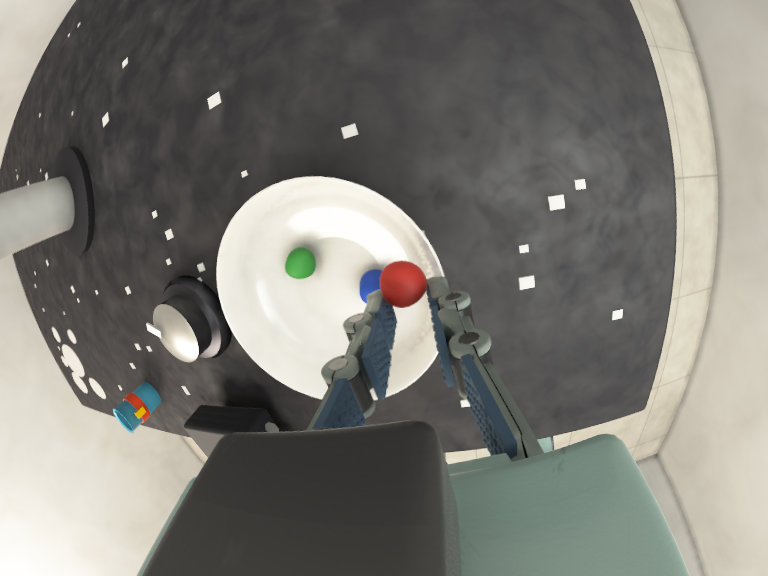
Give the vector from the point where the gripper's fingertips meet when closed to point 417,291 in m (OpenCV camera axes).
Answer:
(0.003, -0.014, -0.009)

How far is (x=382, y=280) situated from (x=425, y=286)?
0.024 m

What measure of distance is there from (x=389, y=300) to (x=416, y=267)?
24 millimetres

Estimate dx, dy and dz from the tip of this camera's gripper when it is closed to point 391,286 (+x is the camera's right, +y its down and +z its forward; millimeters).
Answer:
(-11, -17, -7)

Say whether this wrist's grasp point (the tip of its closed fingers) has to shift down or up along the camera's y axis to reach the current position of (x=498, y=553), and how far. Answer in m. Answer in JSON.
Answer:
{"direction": "down", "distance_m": 0.020}

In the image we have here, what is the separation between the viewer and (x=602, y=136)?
0.590ft

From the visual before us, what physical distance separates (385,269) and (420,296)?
0.080 feet

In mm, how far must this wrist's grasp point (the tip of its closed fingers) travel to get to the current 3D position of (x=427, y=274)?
63

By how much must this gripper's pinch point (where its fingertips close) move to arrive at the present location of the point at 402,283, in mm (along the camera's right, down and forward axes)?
(-5, -18, -10)

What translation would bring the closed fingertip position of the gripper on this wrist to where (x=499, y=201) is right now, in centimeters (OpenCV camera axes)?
(7.6, -8.4, 4.9)

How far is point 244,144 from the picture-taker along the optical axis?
234mm

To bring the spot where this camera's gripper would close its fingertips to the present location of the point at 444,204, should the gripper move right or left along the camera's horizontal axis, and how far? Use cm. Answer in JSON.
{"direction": "right", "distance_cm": 3.2}

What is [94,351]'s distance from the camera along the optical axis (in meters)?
0.451

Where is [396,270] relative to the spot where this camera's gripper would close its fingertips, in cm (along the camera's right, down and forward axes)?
(-0.8, -2.5, -0.9)

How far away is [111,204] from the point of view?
0.943 ft

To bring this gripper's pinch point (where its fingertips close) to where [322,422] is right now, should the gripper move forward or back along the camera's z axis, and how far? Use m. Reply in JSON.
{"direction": "back", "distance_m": 0.081}

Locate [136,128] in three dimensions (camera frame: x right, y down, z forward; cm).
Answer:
(-29.4, -19.0, 24.0)

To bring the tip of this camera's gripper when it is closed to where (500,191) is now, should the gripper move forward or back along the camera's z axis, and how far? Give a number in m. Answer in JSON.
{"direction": "forward", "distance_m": 0.046}

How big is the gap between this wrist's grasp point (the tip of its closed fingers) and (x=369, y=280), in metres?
0.073

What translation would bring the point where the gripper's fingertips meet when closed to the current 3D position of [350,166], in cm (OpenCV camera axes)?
(-4.2, -11.3, 5.8)
